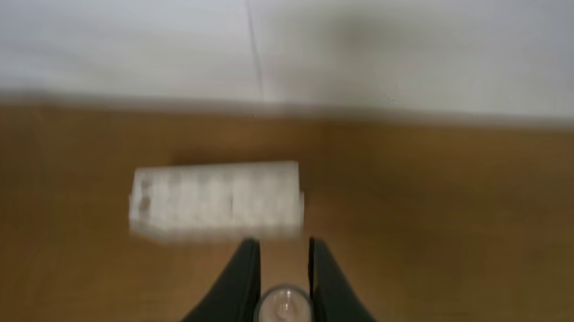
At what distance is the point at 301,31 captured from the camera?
31.3 cm

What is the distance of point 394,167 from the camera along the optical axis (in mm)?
414

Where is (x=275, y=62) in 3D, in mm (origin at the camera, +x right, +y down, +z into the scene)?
(-13, -118, 359)

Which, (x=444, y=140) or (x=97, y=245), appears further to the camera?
(x=444, y=140)

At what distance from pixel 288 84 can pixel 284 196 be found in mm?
161

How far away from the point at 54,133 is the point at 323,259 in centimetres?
52.7

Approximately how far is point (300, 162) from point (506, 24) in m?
0.27

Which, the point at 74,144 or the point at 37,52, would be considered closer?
the point at 37,52

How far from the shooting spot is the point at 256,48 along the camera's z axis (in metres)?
0.34

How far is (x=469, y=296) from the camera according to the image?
349mm

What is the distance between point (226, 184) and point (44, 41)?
0.28 meters

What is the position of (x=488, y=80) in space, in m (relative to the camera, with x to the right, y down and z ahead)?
(0.239, -0.096, 0.357)

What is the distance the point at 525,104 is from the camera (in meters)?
0.39

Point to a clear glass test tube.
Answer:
(285,305)

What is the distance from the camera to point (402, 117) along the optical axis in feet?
1.45

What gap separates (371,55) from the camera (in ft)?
1.10

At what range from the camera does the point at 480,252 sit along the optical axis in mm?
368

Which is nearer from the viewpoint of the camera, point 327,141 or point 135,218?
point 135,218
